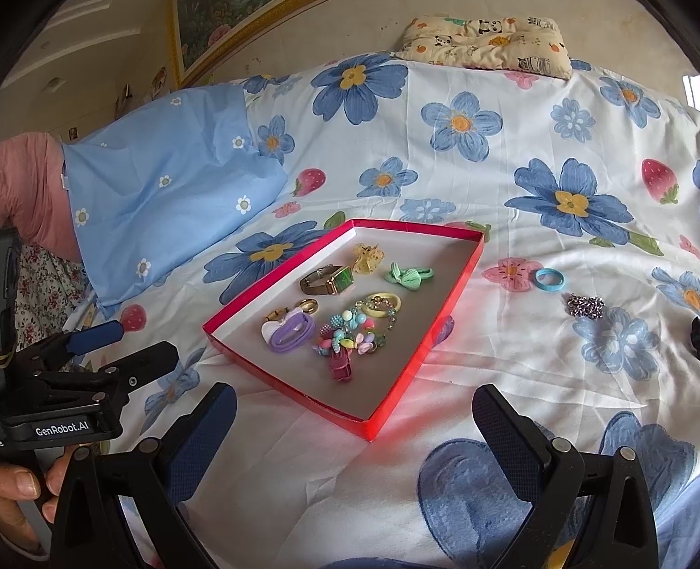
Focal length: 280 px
How far back from the lens is the green bow at pixel (409, 276)? 288 millimetres.
Please tell me the depth of the watch at pixel (329, 280) as seen from the camera. 299 millimetres.
Camera distance of the surface at (376, 253)? Its depth is about 342 millimetres.
Let me know the depth of the light blue pillow at pixel (165, 182). Roughly 664 millimetres.
Between the shallow red tray at pixel (407, 369) and the surface at (440, 256), how much farther out is the latter? The surface at (440, 256) is 158 millimetres farther back.
